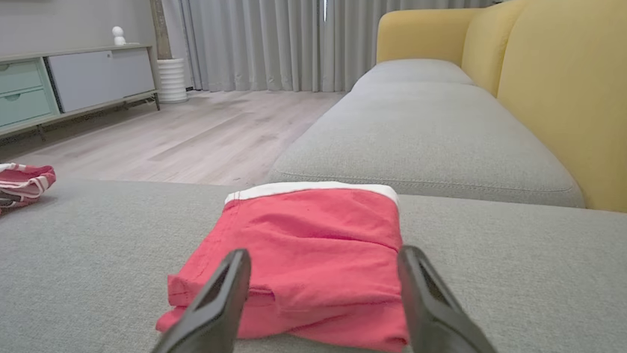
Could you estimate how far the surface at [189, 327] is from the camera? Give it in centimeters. 7.4 cm
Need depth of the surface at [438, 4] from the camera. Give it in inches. 133.5 in
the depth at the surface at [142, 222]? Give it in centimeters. 38.9 cm
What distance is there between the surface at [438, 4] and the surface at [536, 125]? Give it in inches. 112.0 in
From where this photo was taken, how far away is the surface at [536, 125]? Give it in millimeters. 943 mm
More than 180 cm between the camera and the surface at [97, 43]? yep
